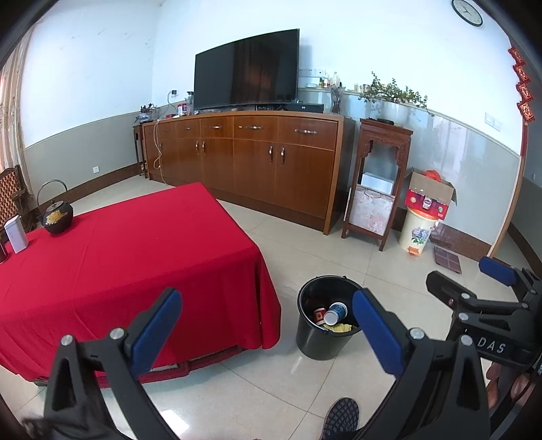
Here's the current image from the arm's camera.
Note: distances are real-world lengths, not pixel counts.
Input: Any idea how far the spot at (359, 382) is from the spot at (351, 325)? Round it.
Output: 23 cm
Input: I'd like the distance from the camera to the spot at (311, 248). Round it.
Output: 122 cm
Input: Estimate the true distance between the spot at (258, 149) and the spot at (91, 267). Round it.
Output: 125 cm
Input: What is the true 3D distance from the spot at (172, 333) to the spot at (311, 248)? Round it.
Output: 95 cm
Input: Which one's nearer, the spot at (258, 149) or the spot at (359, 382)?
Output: the spot at (359, 382)
